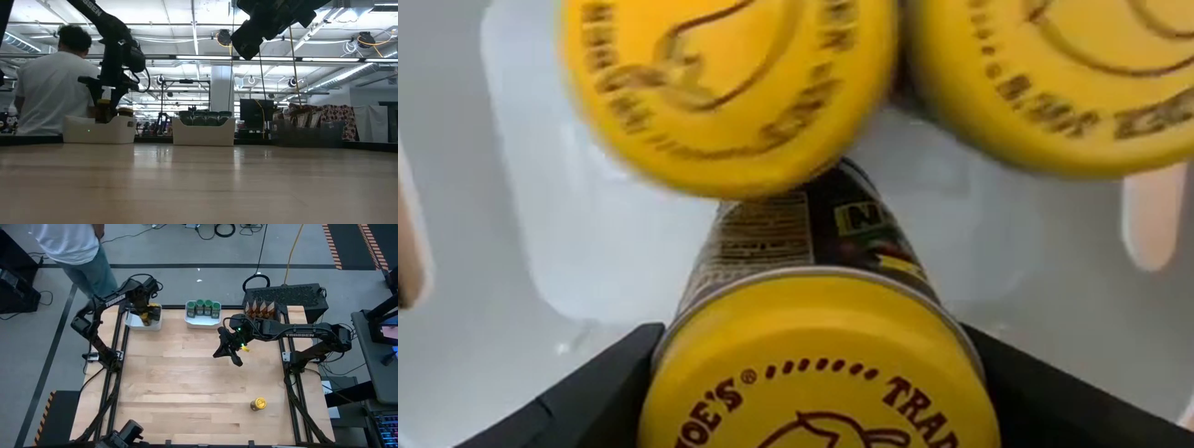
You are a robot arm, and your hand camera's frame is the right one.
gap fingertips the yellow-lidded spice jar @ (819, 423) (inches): 1.4
